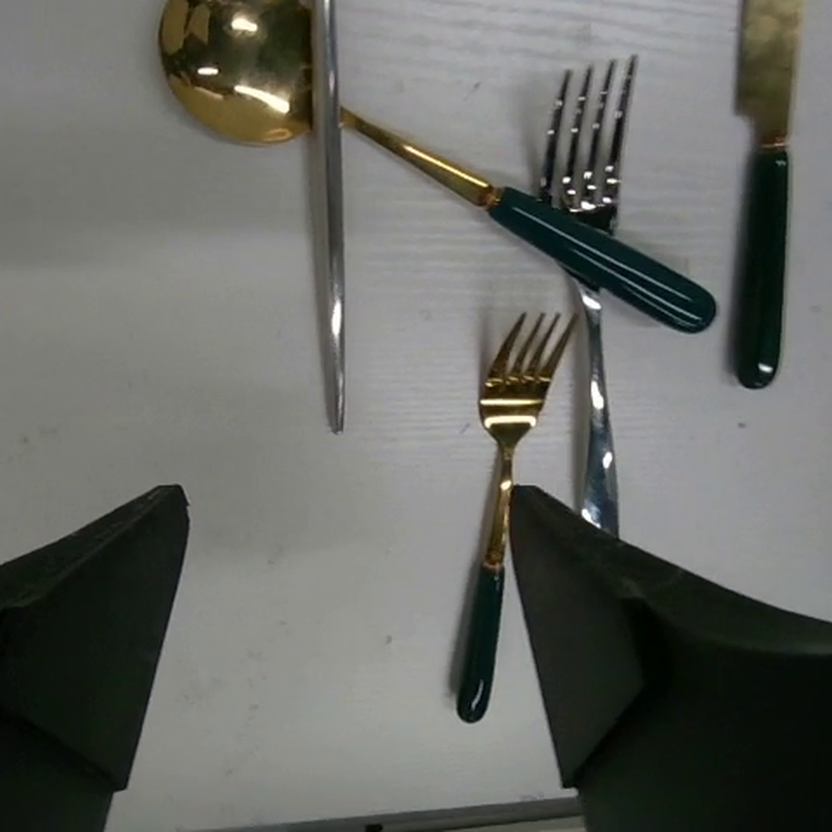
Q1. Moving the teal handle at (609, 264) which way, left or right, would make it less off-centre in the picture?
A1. Left.

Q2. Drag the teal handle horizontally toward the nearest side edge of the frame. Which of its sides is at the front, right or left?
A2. Right.

